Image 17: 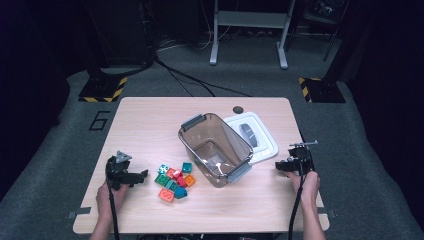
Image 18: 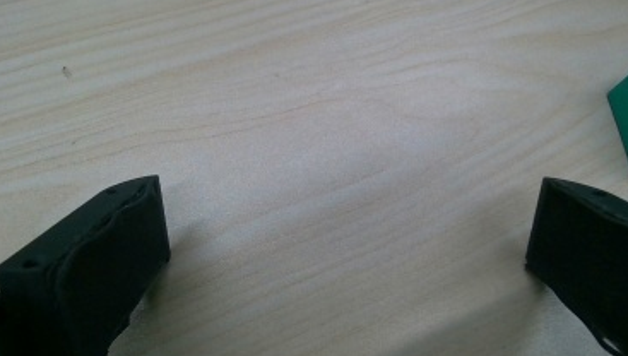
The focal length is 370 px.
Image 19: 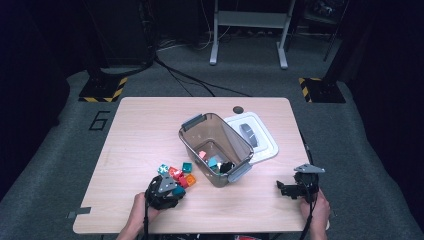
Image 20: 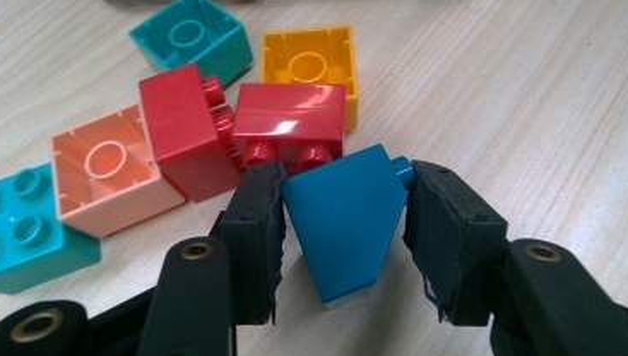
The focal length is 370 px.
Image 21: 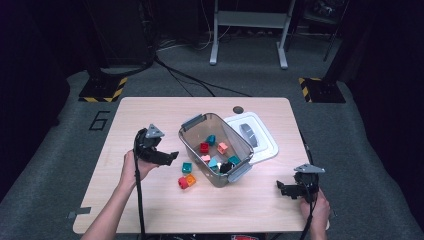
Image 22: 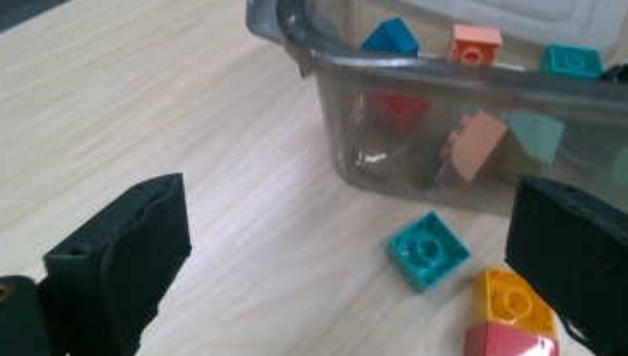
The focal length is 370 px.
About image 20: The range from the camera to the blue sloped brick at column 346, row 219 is 8 cm.
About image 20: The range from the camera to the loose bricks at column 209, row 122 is 11 cm.
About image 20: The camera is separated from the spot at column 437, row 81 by 14 cm.
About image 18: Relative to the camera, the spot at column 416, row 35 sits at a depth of 13 cm.
